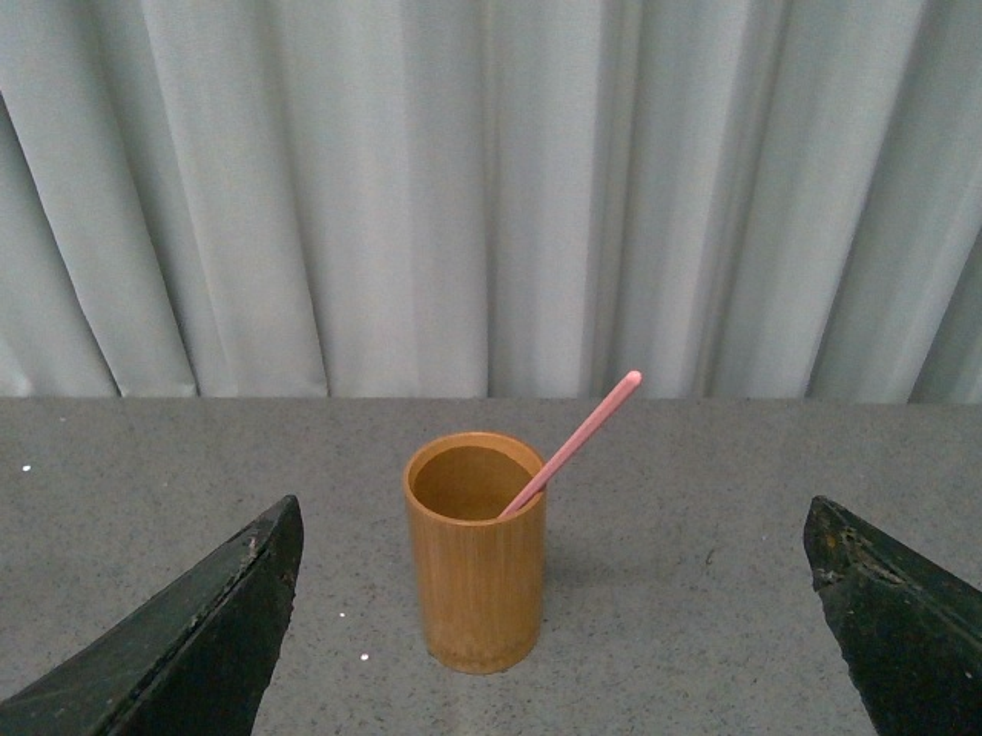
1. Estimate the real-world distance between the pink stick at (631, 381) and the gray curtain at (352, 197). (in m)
roughly 0.381 m
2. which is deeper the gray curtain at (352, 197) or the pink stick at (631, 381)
I think the gray curtain.
